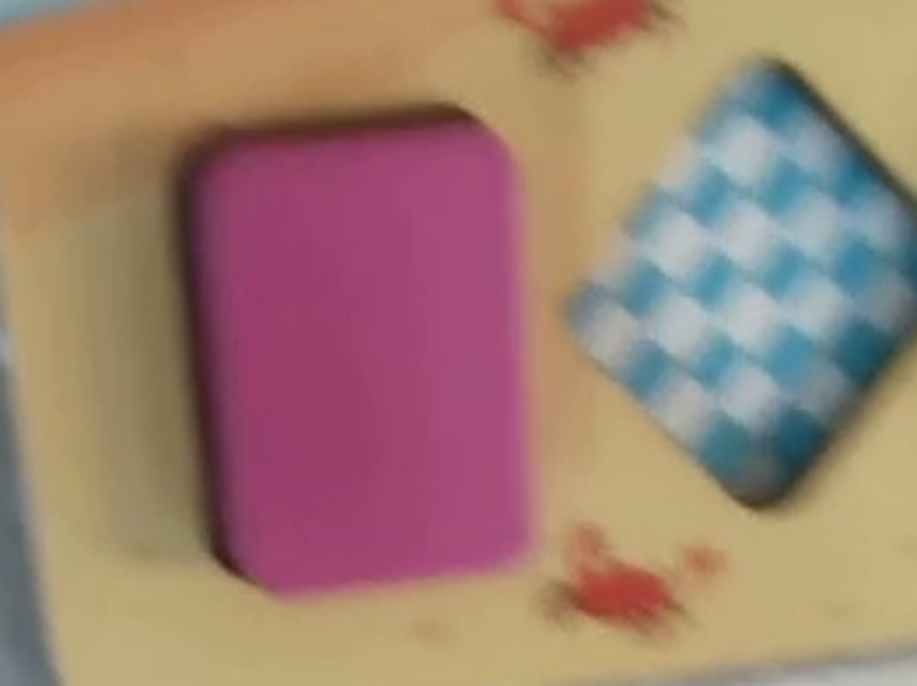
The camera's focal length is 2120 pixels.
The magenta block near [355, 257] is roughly 2.3 centimetres across.
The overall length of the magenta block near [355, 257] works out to 3.4 centimetres.
